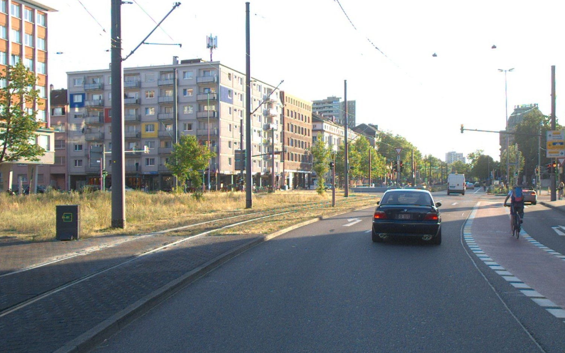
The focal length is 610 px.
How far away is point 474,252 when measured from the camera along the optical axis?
46.2 feet

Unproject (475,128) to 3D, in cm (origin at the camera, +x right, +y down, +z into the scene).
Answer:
(1800, -425, 5562)

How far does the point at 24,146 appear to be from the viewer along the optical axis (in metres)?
63.3

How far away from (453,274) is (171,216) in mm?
19009

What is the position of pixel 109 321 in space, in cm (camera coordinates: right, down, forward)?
(-178, 142, 629)

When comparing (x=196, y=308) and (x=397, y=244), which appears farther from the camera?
(x=397, y=244)

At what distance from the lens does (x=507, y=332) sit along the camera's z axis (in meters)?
6.36

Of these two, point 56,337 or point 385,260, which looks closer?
point 56,337

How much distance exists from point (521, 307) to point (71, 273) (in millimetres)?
7231

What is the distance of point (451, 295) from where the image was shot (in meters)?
8.50

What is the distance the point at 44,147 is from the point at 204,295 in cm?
7340

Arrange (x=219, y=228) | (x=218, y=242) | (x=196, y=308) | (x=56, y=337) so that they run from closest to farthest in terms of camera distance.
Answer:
(x=56, y=337) < (x=196, y=308) < (x=218, y=242) < (x=219, y=228)

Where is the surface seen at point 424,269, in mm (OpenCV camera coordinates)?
(2642, 1651, 11111)

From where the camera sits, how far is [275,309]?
7.49m

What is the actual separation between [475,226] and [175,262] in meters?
15.2

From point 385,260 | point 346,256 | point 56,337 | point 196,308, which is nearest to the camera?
point 56,337

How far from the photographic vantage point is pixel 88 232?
17.1 meters

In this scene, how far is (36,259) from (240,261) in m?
4.23

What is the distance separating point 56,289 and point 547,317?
22.2 ft

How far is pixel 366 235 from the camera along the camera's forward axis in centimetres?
1845

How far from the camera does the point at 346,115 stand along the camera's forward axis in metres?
60.5

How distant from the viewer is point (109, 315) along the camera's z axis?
668cm
